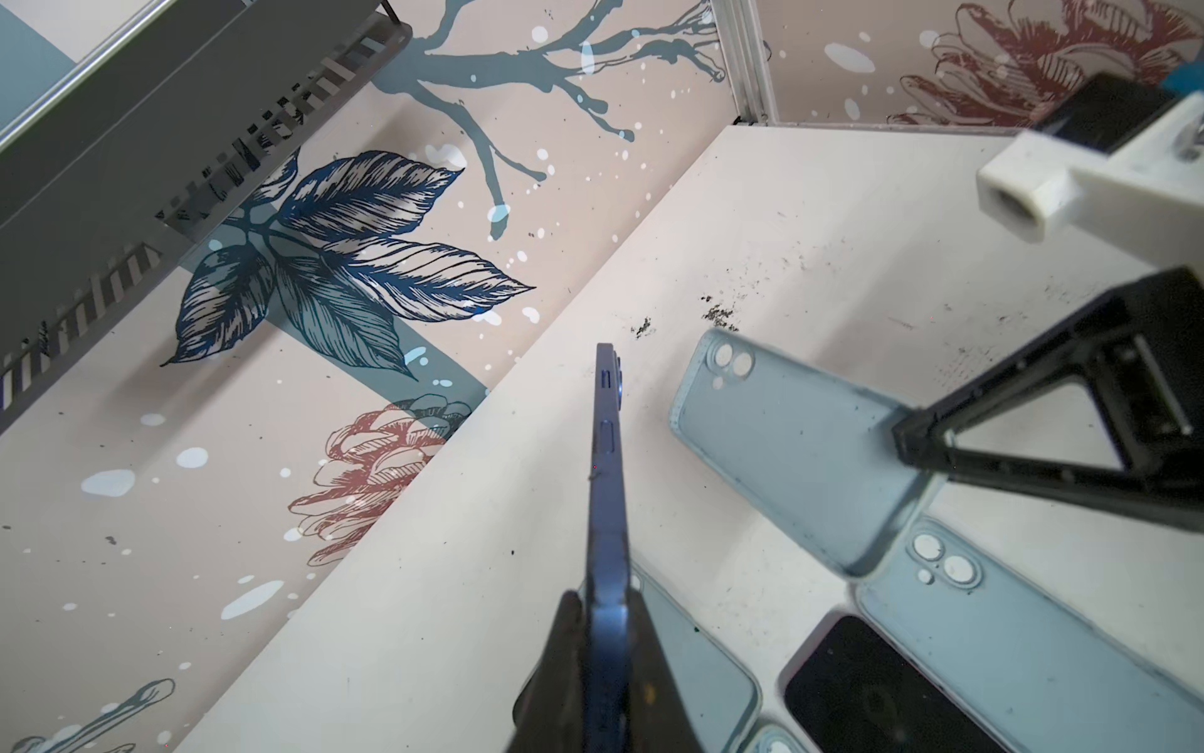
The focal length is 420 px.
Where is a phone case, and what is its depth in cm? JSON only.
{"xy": [787, 430], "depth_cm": 23.4}
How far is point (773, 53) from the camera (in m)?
0.58
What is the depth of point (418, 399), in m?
0.55
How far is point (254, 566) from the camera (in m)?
0.51
